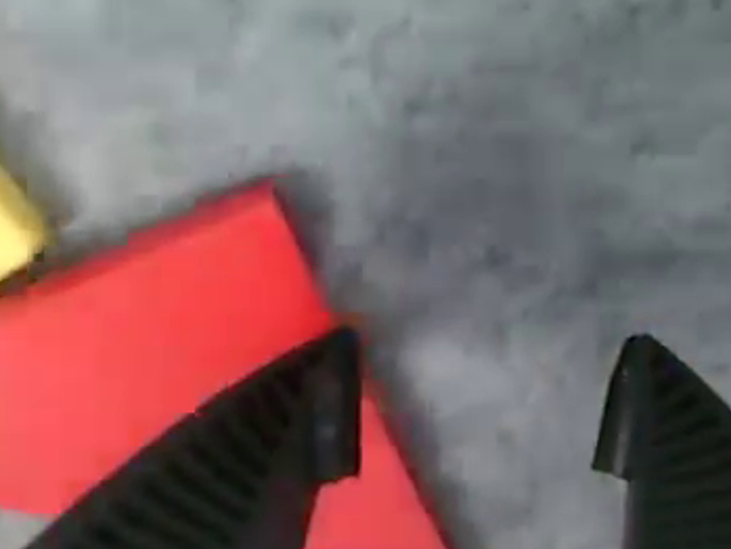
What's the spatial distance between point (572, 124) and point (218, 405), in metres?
0.050
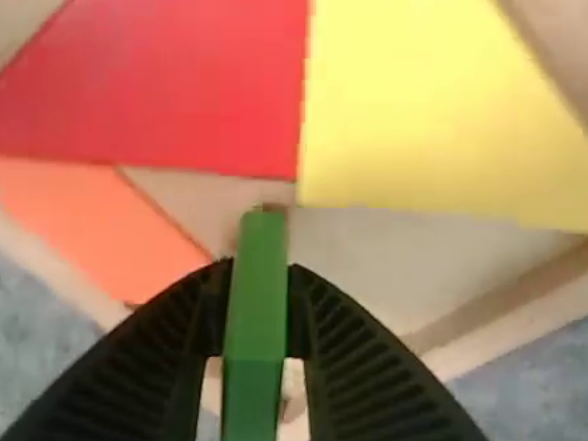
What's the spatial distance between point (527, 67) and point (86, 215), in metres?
0.090
